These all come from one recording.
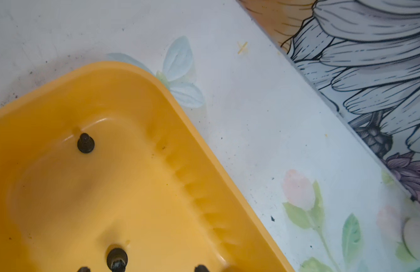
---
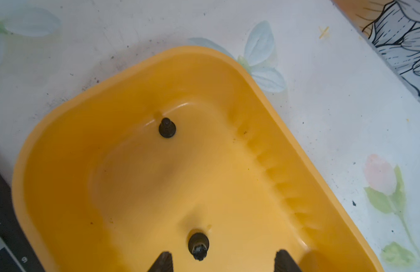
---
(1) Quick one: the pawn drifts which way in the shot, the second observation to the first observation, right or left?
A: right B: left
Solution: B
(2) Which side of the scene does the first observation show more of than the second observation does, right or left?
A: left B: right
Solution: B
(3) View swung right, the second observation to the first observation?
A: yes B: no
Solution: A
